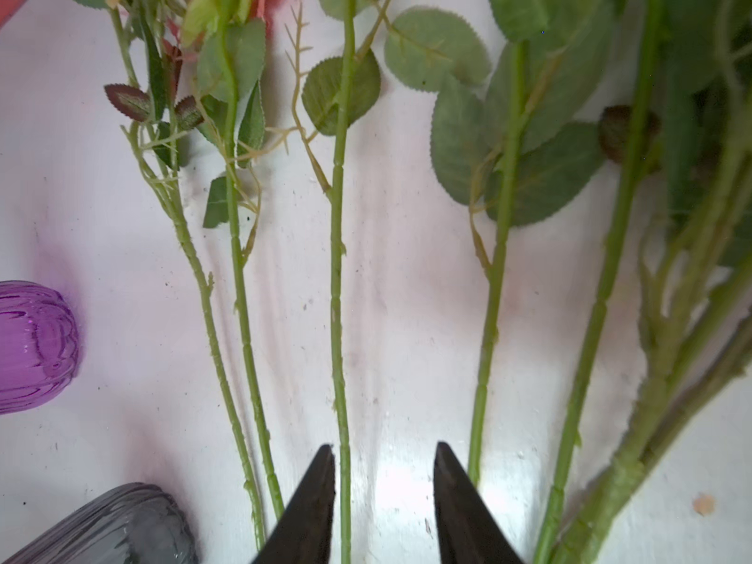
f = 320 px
To bring the purple vase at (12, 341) within the gripper's grasp, should the gripper travel toward the camera image's right side?
(A) no
(B) yes
Answer: A
If the gripper swept sideways toward the purple vase, which of its sides, left or right, would the gripper reach last, as seen from the camera?
(A) right
(B) left
Answer: B
